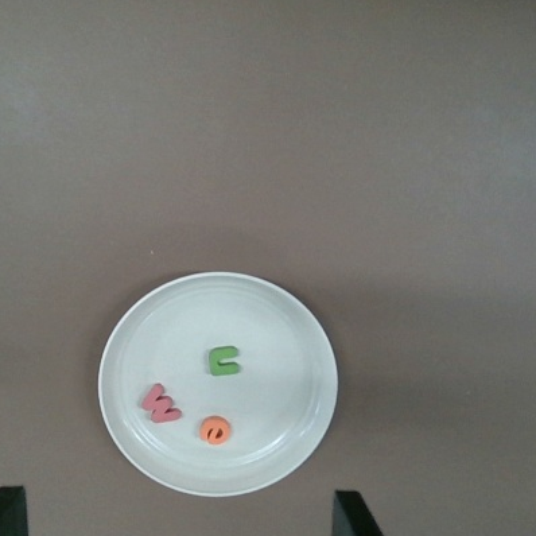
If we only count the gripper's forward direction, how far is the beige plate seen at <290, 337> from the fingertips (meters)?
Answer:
0.276 m.
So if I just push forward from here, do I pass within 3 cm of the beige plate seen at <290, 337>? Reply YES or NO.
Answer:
NO.
